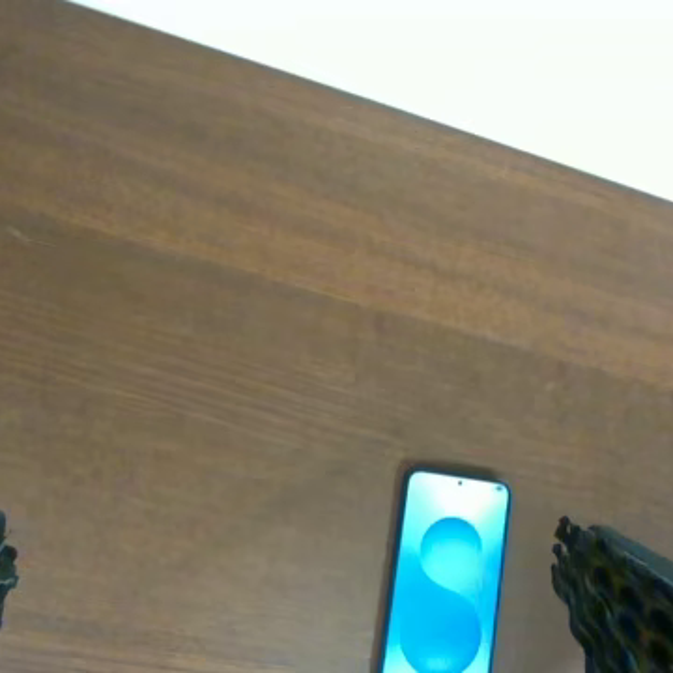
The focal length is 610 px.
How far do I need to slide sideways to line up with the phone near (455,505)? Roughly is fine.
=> 11 cm to the right.
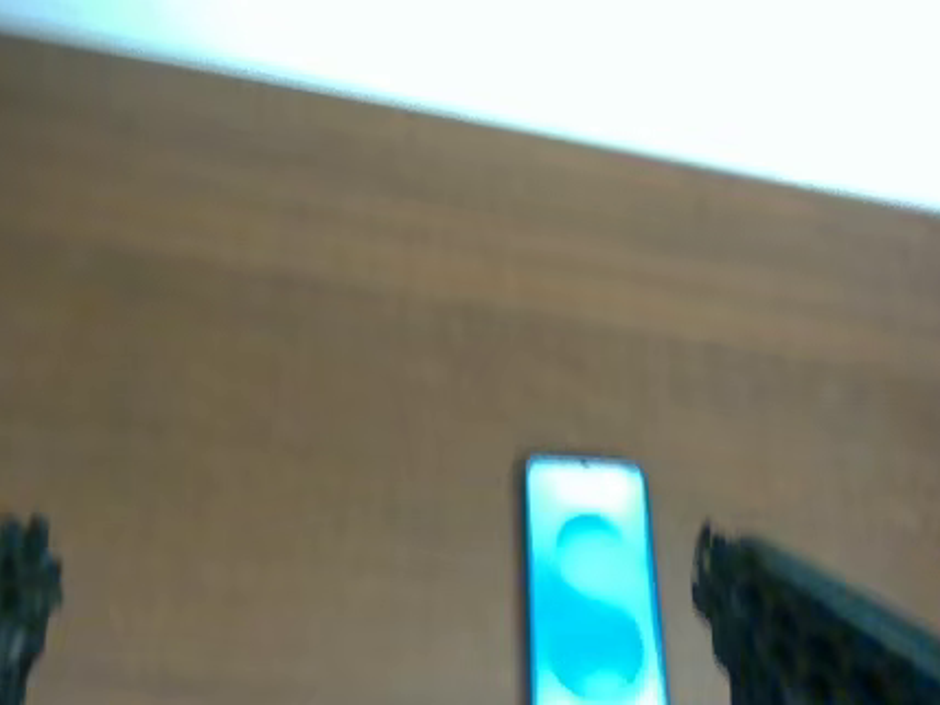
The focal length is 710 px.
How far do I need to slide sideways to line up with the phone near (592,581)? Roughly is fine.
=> 11 cm to the right.
